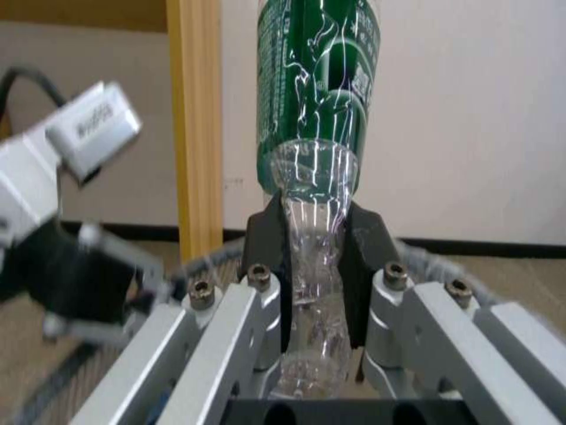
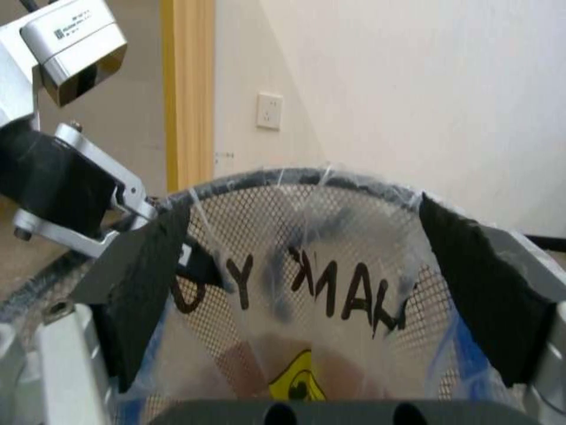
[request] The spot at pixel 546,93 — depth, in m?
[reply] 1.041 meters.
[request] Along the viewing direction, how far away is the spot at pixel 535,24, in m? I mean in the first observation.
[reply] 0.951 meters.
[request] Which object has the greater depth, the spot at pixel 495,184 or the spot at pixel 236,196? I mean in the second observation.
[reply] The spot at pixel 495,184.
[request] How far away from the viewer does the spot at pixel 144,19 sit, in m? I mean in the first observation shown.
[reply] 0.773 meters.
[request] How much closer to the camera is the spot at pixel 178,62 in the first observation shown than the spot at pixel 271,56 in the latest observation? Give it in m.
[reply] 0.410 meters.
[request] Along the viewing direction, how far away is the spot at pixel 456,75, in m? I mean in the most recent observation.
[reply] 1.002 meters.
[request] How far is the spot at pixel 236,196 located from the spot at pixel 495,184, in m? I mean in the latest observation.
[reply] 1.284 meters.
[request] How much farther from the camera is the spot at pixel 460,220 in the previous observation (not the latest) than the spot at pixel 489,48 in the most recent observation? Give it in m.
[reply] 0.153 meters.
